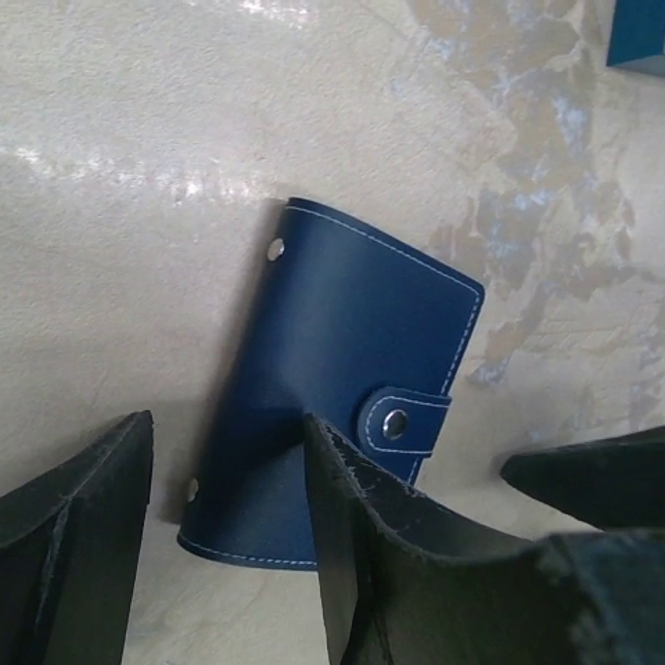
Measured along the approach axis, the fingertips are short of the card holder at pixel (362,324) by 27 mm.
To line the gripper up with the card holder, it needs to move 40 mm to the right.
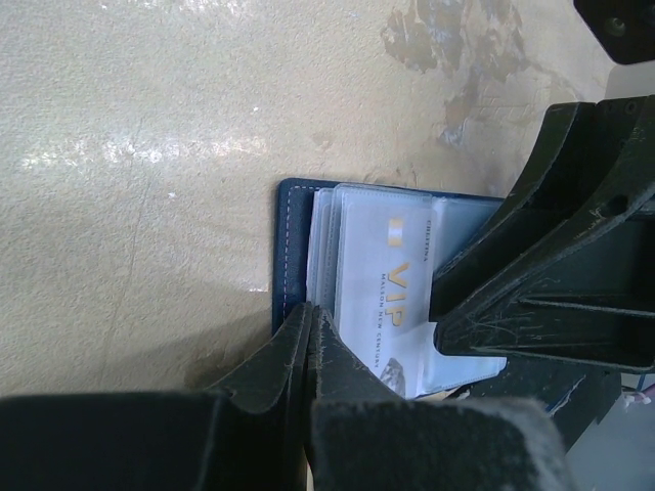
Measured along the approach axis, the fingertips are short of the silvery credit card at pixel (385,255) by 23 mm.
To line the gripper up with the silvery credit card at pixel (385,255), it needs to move 29 mm to the right.
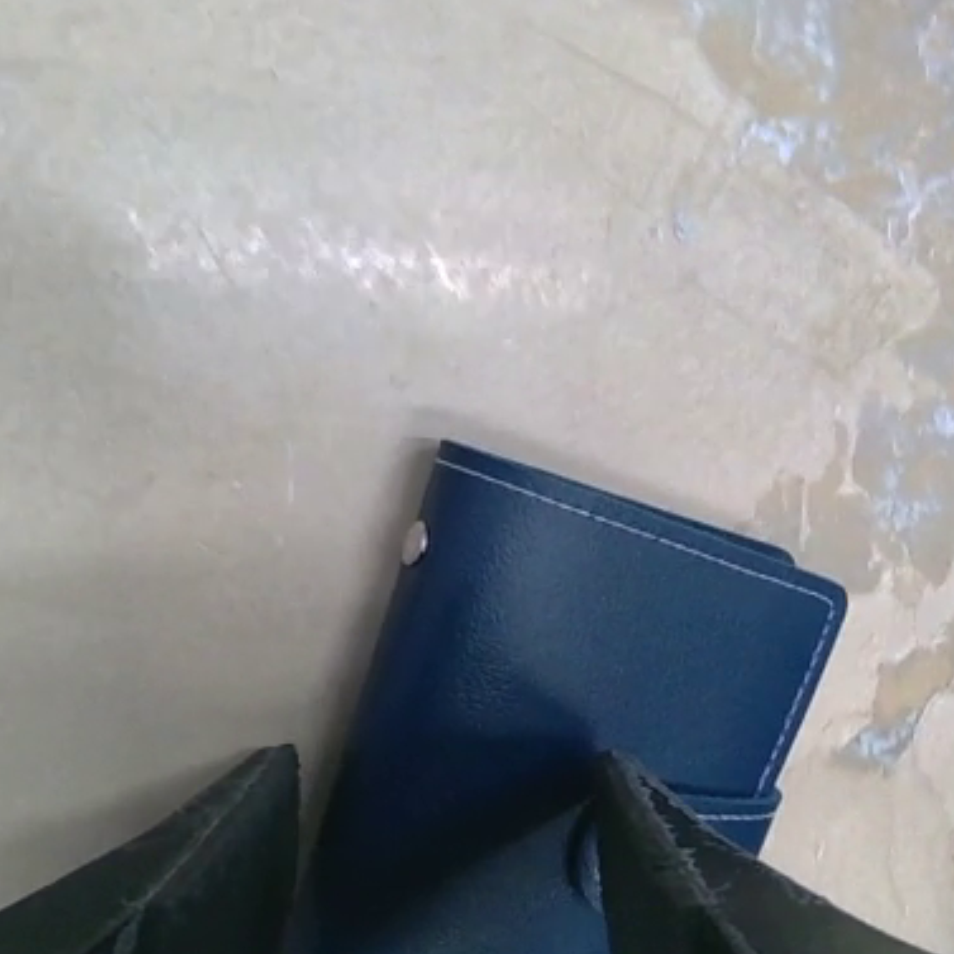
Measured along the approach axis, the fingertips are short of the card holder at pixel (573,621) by 17 mm.
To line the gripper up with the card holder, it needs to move 20 mm to the right.
